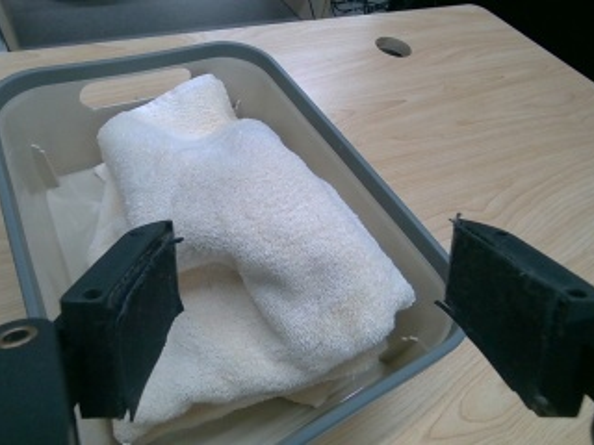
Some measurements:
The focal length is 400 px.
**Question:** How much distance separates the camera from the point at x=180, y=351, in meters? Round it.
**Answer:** 0.19 meters

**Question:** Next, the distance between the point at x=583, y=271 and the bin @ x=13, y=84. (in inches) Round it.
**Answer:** 18 inches

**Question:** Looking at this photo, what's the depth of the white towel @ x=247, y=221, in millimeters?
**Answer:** 174 millimeters

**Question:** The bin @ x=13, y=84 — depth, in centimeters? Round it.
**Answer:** 24 centimeters

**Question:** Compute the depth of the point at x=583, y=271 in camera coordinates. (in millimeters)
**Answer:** 358 millimeters

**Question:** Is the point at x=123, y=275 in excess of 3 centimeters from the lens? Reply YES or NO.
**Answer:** YES

